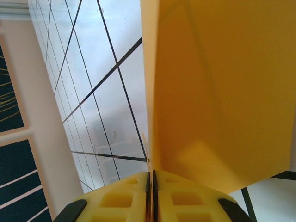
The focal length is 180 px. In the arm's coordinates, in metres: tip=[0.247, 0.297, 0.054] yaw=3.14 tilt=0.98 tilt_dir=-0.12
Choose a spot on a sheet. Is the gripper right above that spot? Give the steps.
Sheet: pixel (222, 92)
Where the gripper would land: (204, 154)
Error right in the image ≈ 0.006 m
Error up in the image ≈ 0.040 m
Image right, in the arm's axes = (cos(yaw), sin(yaw)) = (cos(3.14), sin(3.14)) = (-1.000, 0.002)
Image up, in the arm's axes = (-sin(yaw), cos(yaw)) = (-0.002, -1.000)
Move = error right × image right + error up × image up = 0.006 × (-1.000, 0.002) + 0.040 × (-0.002, -1.000) = (-0.006, -0.040) m
Goal = tip + move = (0.247, 0.297) + (-0.006, -0.040) = (0.241, 0.257) m
Length of the move = √((-0.006)² + (-0.040)²) = 0.040 m
Lined up (within 0.02 m)? 0.040 ≥ 0.02, so no
